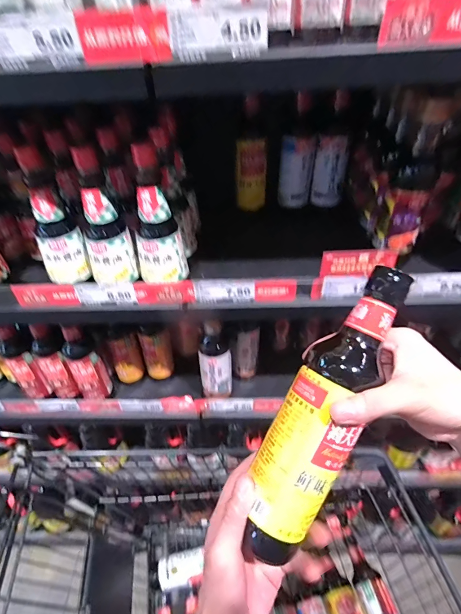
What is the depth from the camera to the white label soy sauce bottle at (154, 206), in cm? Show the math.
Edge pixels: (142, 140), (168, 283)
Real size across the line of sight: about 20.6 cm
Size in the image = sqrt((168 - 142)^2 + (283 - 140)^2) = 145 px
Focal length: about 340 px
Distance = focal length * real size / size in the image = 340 * 20.6 / 145 = 48.3 cm
